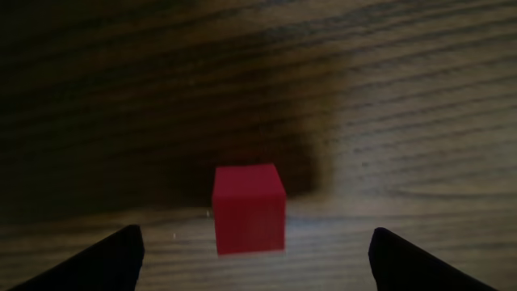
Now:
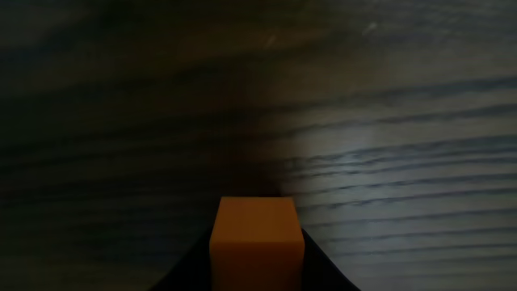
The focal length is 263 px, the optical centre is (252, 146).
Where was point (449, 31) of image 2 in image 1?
out of view
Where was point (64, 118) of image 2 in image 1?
out of view
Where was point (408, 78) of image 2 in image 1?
out of view
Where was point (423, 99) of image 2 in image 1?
out of view
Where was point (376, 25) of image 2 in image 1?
out of view
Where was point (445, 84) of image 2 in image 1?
out of view
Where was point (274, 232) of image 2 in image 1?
on the gripper
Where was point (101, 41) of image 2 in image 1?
out of view
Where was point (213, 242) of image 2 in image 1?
on the gripper
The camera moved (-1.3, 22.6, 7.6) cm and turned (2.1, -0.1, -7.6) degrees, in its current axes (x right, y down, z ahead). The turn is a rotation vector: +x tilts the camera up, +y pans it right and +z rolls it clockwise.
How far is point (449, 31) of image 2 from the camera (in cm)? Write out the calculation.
In image 1: out of view, so can't triangulate
Depth ≈ 8.7 cm
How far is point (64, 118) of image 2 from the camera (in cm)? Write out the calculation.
In image 1: out of view, so can't triangulate
Depth ≈ 8.9 cm
